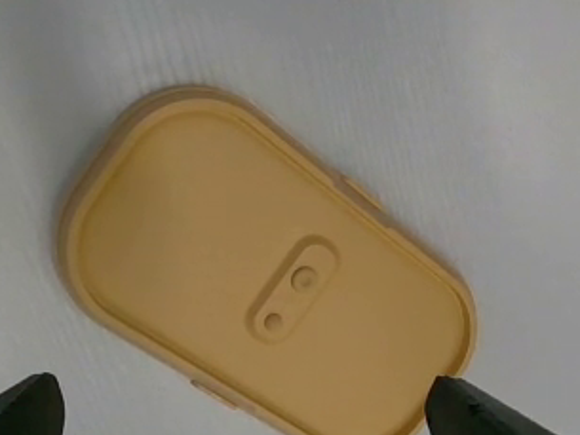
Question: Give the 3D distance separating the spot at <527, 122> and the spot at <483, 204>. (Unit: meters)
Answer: about 0.04 meters

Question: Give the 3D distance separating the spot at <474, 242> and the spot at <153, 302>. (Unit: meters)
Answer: about 0.14 meters

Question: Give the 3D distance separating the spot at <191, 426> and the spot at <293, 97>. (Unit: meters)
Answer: about 0.14 meters

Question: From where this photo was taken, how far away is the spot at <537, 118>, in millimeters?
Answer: about 330 millimeters

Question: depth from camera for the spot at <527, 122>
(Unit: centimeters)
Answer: about 33 centimeters

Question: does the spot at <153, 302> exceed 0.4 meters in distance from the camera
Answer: no

